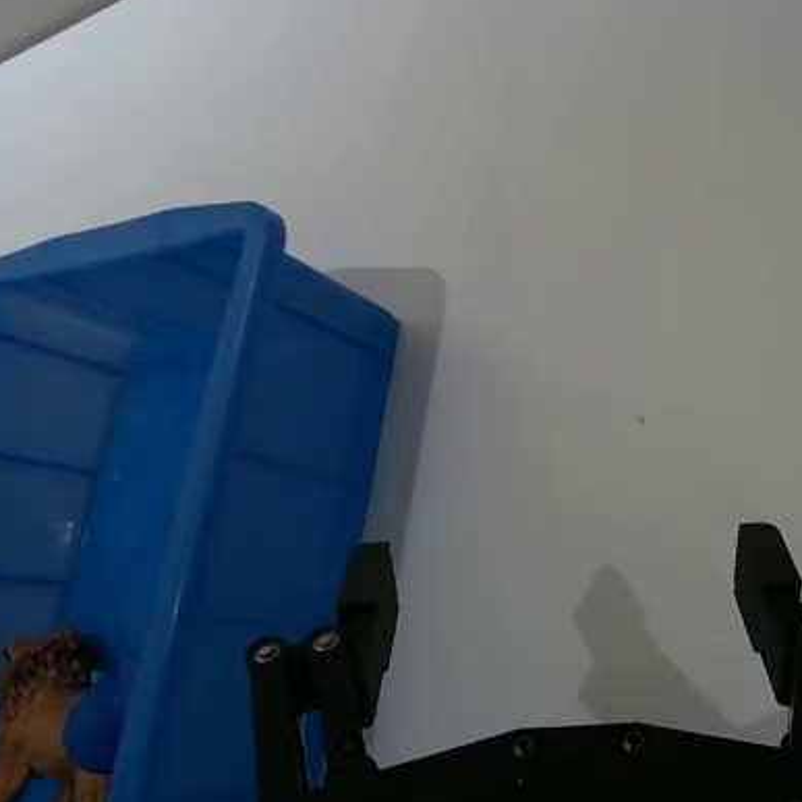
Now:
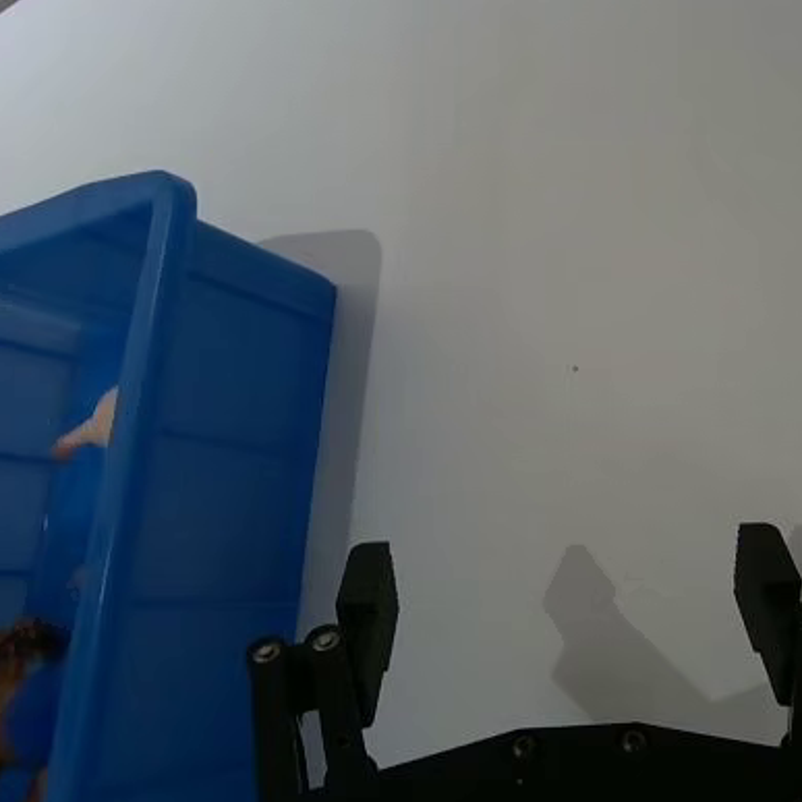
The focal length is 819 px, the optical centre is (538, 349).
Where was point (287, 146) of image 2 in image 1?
[351, 181]
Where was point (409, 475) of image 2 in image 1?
[465, 509]
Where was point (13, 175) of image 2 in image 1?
[67, 189]
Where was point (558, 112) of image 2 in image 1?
[628, 169]
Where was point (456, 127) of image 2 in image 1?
[525, 175]
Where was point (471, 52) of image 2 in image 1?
[542, 105]
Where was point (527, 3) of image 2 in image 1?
[600, 63]
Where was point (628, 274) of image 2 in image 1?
[694, 328]
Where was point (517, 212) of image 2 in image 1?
[583, 261]
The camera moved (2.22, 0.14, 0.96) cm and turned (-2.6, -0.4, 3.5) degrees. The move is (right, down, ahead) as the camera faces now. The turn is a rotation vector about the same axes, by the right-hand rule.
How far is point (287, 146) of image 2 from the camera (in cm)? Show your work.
Match in image 1: (351, 181)
Lens distortion: small
With the camera's turn undone = (351, 181) rotated by (2.6, 0.4, -3.5) degrees = (344, 154)
Parallax in x = 344 - 287 = 57 px
Pixels from centre = 344 - 538 = -194 px
Depth = (focal length · move right - pixels from centre · move ahead) / parallax = (819 · 2.22 - (-194) · 0.96) / 57 = (1818.18 - (-186.24)) / 57 = 2004.42 / 57 = 35.2 cm
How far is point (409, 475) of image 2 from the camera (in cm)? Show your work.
Match in image 1: (465, 509)
Lens distortion: small
With the camera's turn undone = (465, 509) rotated by (2.6, 0.4, -3.5) degrees = (480, 475)
Parallax in x = 480 - 409 = 71 px
Pixels from centre = 480 - 538 = -58 px
Depth = (focal length · move right - pixels from centre · move ahead) / parallax = (819 · 2.22 - (-58) · 0.96) / 71 = (1818.18 - (-55.68)) / 71 = 1873.86 / 71 = 26.4 cm
